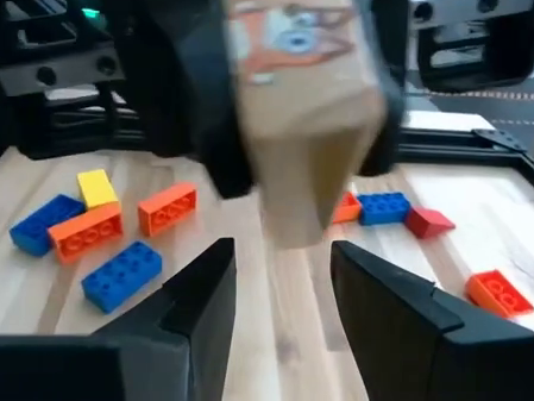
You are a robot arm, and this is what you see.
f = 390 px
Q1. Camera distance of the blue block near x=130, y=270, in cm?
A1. About 33.8 centimetres.

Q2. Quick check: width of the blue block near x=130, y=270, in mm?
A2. About 36 millimetres.

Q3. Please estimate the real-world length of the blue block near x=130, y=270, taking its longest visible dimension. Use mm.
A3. About 66 millimetres.

